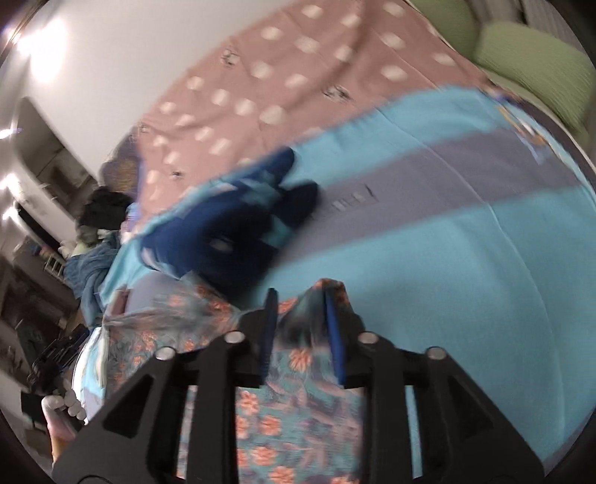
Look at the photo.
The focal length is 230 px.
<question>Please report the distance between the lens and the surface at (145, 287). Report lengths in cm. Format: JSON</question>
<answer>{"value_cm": 43.6}</answer>
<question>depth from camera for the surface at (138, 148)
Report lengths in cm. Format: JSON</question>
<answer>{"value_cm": 94.9}</answer>
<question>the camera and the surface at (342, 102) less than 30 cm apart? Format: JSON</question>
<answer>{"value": false}</answer>
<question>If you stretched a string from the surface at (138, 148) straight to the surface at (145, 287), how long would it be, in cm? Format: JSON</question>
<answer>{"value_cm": 93.3}</answer>
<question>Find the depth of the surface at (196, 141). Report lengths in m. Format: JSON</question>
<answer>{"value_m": 0.783}</answer>
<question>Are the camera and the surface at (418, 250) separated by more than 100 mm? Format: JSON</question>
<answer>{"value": true}</answer>
